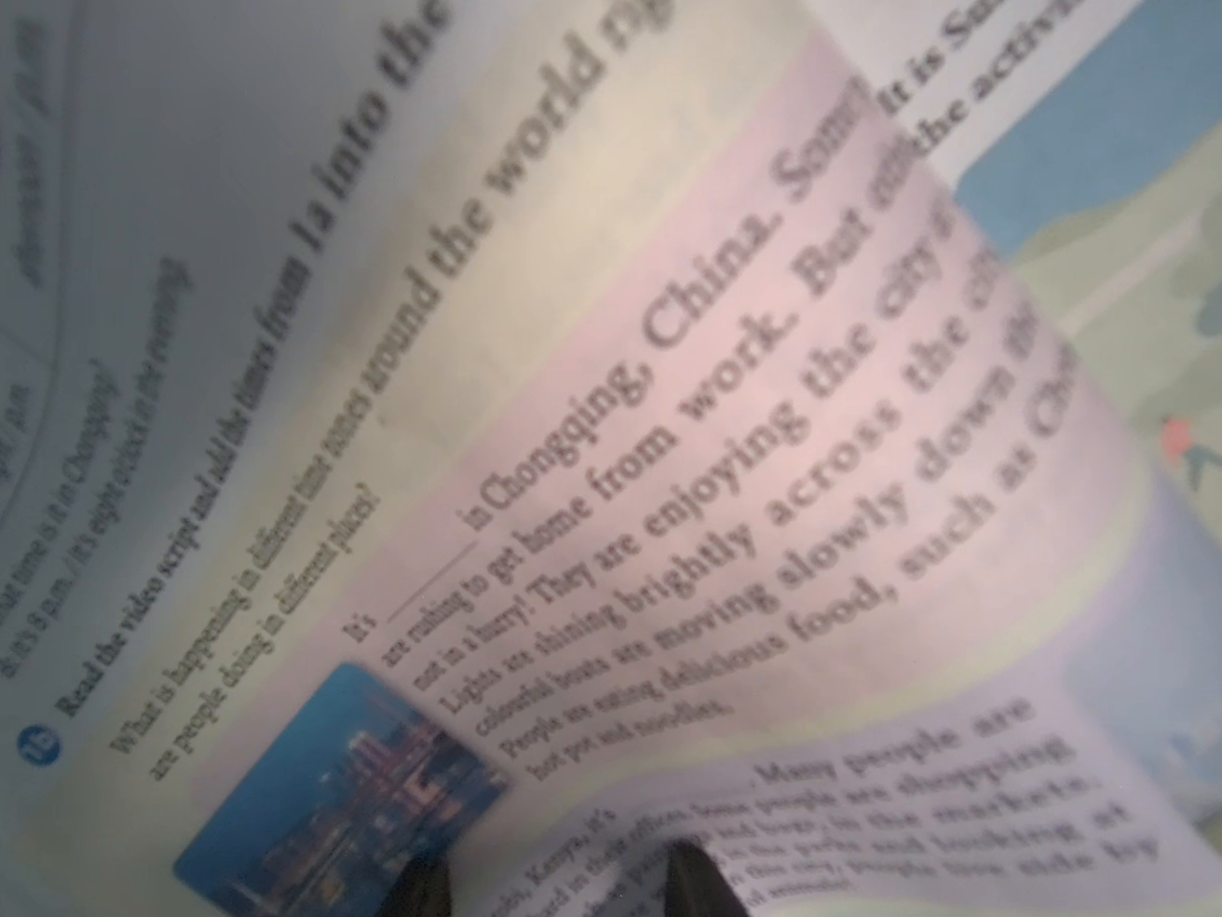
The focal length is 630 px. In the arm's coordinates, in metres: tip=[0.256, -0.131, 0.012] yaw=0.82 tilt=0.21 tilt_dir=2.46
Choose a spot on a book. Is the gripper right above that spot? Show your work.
Book: pixel (450, 381)
Spot straight below the gripper: (567, 835)
Error right in the picture: about -0.011 m
Error up in the picture: about 0.066 m
Picture right, in the arm's axes = (cos(yaw), sin(yaw)) = (cos(0.82), sin(0.82)) = (0.682, 0.731)
Picture up, in the arm's axes = (-sin(yaw), cos(yaw)) = (-0.731, 0.682)
Move = error right * picture right + error up * picture up = -0.011 * (0.682, 0.731) + 0.066 * (-0.731, 0.682) = (-0.056, 0.037) m
New position = tip + move = (0.256, -0.131) + (-0.056, 0.037) = (0.200, -0.094) m
Distance to move = sqrt((-0.056)^2 + 0.037^2) = 0.067 m
Lined up (within 0.02 m)? 0.067 >= 0.02, so no
